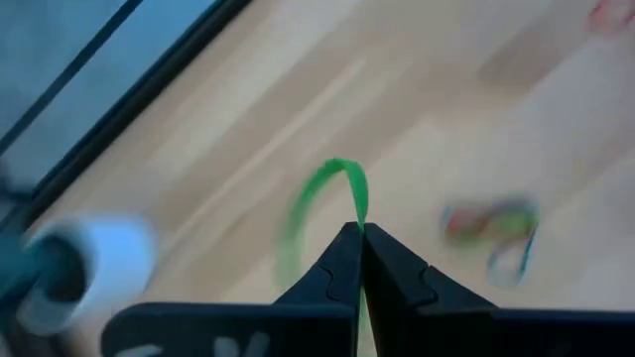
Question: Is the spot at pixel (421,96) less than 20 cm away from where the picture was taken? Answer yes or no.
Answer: No.

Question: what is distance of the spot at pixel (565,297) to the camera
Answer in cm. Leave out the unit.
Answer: 27.0

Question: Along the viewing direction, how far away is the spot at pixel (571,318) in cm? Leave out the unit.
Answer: 3.4

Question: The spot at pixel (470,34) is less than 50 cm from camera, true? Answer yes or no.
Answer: Yes.

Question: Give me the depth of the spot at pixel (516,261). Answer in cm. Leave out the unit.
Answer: 28.2

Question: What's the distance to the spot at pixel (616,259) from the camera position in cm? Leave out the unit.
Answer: 26.5

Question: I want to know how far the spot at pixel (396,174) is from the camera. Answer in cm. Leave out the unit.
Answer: 31.5

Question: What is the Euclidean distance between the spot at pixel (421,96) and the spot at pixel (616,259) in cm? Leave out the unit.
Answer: 21.6

